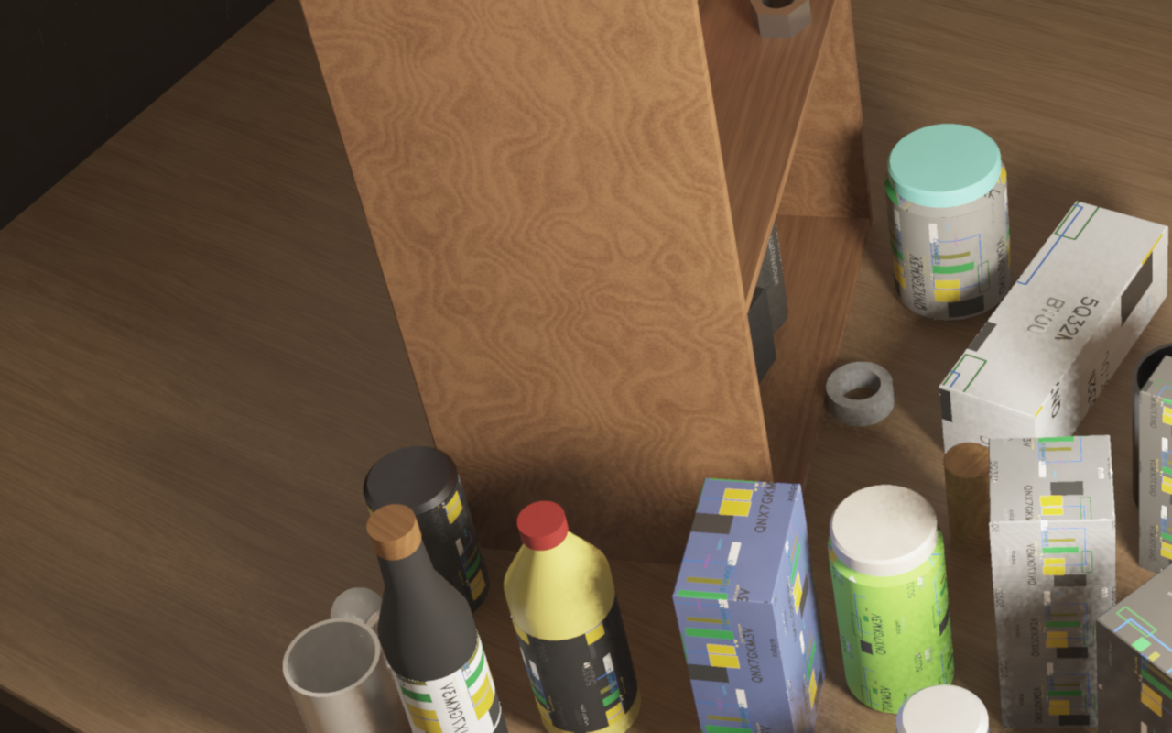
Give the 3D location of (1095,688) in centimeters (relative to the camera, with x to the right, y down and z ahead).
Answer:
(32.0, 20.2, 143.0)

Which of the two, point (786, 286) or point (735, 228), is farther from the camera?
point (786, 286)

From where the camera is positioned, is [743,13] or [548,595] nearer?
[548,595]

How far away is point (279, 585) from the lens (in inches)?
65.57

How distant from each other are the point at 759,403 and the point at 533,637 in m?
0.211

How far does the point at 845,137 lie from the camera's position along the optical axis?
5.844ft

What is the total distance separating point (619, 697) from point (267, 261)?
61.2cm

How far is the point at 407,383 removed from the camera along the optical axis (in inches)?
70.79

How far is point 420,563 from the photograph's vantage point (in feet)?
4.536

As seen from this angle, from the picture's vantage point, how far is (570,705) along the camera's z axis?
1.484 metres

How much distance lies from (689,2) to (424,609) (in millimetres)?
408

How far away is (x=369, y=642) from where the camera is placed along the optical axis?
5.001 feet

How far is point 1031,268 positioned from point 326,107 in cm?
71.7

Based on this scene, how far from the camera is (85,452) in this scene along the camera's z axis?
70.98 inches

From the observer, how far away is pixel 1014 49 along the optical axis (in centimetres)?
197.5

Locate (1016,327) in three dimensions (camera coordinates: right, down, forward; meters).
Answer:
(0.308, -0.028, 1.629)

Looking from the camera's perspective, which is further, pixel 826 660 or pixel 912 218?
pixel 912 218
